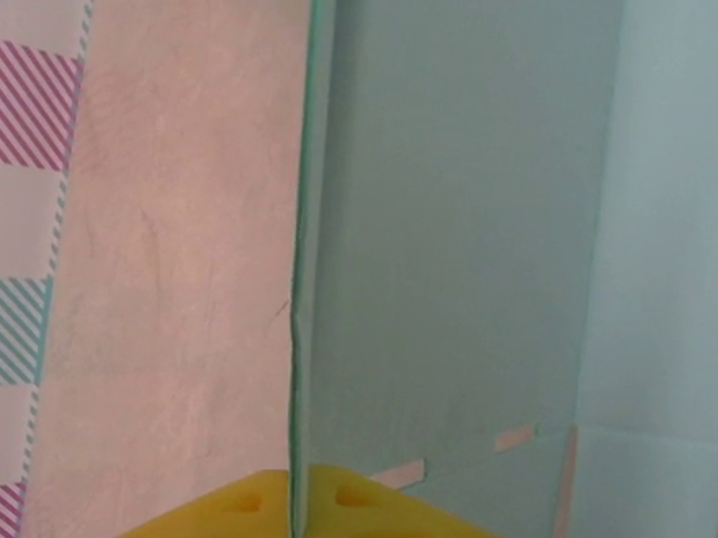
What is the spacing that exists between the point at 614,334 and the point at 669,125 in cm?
6.0

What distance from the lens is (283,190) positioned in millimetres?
293

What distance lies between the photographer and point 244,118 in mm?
314

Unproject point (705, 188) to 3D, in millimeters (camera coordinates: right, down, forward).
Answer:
(93, -22, 183)

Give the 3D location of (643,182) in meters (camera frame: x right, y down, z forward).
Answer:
(0.079, -0.024, 0.188)

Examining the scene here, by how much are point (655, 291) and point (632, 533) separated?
0.068 m

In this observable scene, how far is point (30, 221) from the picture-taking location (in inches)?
18.62

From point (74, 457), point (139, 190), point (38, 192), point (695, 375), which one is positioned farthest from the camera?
point (38, 192)

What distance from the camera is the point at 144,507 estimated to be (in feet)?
1.180

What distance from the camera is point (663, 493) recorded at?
0.184 m

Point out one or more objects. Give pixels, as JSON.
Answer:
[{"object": "upright panel", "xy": [465, 195]}]

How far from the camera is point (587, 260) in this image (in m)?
0.192

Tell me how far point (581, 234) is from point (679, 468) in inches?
2.69

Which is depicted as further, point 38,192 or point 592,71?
point 38,192

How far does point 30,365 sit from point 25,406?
35mm

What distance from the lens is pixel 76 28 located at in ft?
1.532

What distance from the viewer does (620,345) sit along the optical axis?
191 millimetres

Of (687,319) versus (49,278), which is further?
(49,278)
